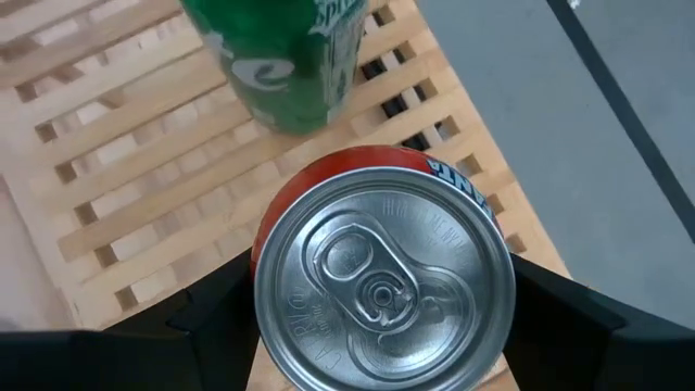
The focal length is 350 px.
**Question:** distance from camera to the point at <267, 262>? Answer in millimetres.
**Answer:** 77 mm.

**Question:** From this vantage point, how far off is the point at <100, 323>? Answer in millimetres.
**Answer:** 196 mm.

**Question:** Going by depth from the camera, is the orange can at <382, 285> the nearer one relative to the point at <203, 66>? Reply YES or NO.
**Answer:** YES.

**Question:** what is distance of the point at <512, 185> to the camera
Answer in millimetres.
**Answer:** 215 mm.

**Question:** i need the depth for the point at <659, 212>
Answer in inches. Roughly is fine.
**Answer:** 49 in.

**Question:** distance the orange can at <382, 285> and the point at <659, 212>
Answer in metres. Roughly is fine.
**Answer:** 1.60 m.

